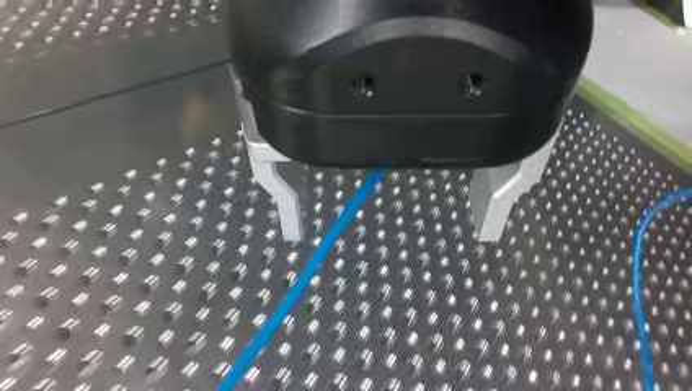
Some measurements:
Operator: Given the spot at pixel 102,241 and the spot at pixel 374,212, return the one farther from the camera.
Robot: The spot at pixel 374,212.
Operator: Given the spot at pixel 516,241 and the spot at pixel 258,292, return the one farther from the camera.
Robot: The spot at pixel 516,241.
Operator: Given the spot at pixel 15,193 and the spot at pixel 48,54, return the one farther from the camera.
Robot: The spot at pixel 48,54.
